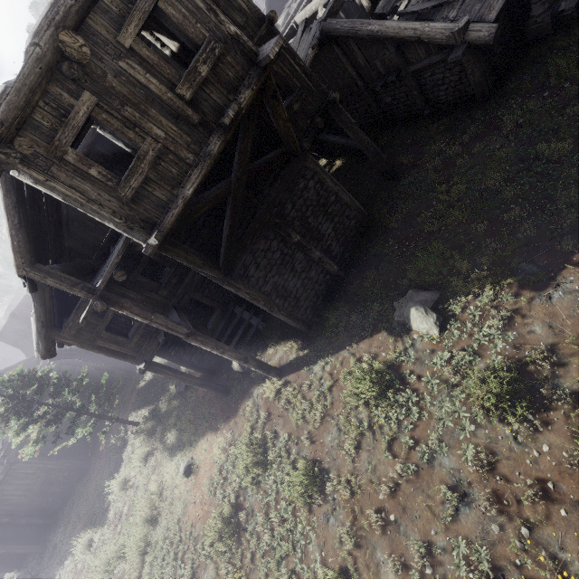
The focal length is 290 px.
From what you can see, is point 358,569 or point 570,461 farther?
point 358,569

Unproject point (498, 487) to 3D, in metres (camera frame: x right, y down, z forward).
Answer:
(4.03, 3.82, 5.60)

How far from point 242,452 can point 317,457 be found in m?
3.33

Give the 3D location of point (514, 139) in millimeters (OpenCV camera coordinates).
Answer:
(7147, -4760, 9203)

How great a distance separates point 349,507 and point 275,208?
8.94 metres

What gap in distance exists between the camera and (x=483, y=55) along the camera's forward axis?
10211mm

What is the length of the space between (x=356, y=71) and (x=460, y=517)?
16.2 metres

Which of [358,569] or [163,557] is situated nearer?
[358,569]

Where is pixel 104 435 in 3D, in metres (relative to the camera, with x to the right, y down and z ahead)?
(-11.44, 9.04, 17.91)

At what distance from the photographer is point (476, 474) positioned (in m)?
5.93

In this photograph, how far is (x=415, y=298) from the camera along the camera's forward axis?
330 inches

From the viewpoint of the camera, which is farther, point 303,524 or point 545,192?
point 303,524

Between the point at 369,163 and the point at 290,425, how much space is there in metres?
12.3

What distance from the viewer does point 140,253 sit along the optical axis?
10.5 m

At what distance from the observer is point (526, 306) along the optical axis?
22.0 feet

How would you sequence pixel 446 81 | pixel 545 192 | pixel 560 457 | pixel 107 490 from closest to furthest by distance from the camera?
pixel 560 457 → pixel 545 192 → pixel 446 81 → pixel 107 490

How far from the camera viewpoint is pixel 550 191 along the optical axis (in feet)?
24.7

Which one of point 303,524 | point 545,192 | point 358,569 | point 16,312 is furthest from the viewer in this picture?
point 16,312

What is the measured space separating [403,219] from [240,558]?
41.9 ft

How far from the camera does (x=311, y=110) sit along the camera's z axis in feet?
31.9

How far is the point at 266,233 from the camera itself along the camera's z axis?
32.4 feet

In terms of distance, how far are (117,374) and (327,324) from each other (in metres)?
25.6

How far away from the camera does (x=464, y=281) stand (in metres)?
8.02
